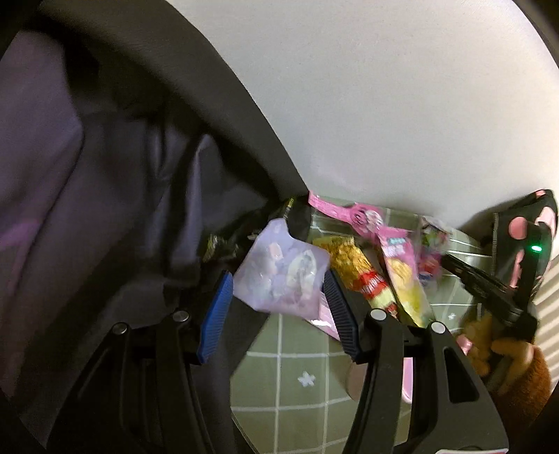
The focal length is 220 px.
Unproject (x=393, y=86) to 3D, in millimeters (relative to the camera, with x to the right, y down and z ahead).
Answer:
(96, -113, 131)

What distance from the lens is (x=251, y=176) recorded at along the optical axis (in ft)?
0.556

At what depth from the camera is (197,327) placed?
0.068 m

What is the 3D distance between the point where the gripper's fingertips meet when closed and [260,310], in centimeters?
4.0

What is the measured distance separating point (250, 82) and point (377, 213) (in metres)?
0.197

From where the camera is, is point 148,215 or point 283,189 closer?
point 148,215

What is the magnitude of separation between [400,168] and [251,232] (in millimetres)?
172

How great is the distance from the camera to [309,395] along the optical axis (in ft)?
0.458

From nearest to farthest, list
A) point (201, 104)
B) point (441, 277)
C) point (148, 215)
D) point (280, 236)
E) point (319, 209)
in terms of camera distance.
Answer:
point (201, 104) < point (148, 215) < point (280, 236) < point (319, 209) < point (441, 277)

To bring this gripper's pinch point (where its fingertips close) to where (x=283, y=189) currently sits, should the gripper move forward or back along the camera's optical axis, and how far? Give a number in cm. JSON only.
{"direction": "forward", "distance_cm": 5.0}

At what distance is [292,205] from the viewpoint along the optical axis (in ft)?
0.650

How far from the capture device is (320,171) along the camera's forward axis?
0.710 feet

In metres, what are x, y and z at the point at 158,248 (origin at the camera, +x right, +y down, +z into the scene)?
(-0.080, 0.017, 0.128)

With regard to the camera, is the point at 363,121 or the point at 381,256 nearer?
the point at 363,121

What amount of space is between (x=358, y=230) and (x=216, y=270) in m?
0.137

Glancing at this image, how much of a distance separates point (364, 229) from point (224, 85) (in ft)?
0.576

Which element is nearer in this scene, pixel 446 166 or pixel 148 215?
pixel 148 215

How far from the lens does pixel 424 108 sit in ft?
0.457

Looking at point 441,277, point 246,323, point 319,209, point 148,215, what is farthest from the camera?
point 441,277

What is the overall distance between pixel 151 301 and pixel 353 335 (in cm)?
10.3

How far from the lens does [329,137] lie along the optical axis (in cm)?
18.2

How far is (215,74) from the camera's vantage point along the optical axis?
3.48 inches

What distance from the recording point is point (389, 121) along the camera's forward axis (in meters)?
0.159

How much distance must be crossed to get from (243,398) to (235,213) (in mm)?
161

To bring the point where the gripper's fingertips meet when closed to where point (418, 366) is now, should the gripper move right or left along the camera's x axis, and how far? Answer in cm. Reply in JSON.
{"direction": "right", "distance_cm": 5.2}

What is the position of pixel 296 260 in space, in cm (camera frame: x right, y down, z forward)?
(1.5, 3.0, 17.1)

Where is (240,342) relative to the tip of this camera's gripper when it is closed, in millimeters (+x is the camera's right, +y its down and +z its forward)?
(-27, 54, 11)
